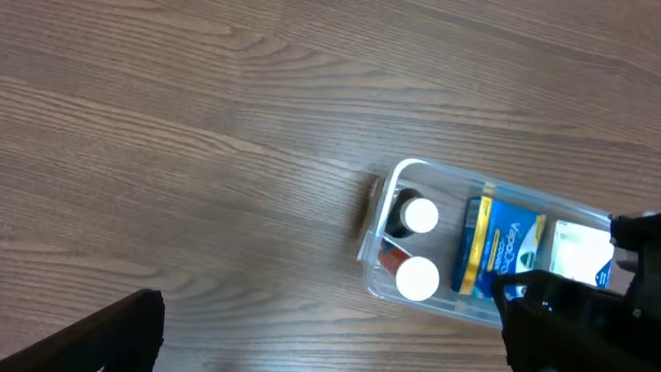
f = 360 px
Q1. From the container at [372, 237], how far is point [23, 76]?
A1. I'd say 16 in.

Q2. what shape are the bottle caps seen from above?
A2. round

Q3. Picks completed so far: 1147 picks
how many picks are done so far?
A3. 1147 picks have been completed so far.

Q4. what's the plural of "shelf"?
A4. The plural of "shelf" is "shelves".

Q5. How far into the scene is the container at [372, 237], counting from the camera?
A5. About 13 in from the camera.

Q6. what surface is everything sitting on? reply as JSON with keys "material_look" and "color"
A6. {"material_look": "wood grain", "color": "brown"}

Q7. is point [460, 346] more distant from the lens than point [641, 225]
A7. Yes.

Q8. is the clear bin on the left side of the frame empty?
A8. no, it's on the right and holds items

